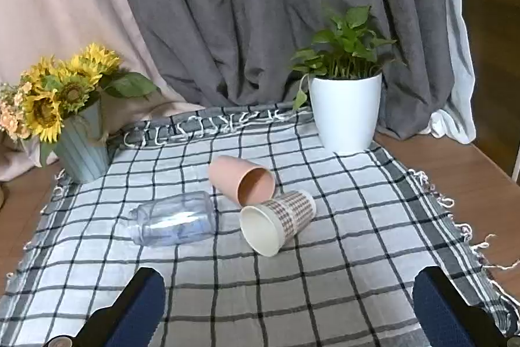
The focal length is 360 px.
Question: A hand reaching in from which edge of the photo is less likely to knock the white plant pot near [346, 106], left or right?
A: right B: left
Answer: B

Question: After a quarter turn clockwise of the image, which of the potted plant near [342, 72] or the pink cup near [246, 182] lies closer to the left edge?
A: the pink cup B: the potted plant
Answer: A

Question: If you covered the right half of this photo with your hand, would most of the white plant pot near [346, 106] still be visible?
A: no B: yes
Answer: A

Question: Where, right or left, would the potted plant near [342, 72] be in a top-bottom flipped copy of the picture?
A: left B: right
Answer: B

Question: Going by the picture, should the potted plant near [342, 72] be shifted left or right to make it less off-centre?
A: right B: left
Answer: B

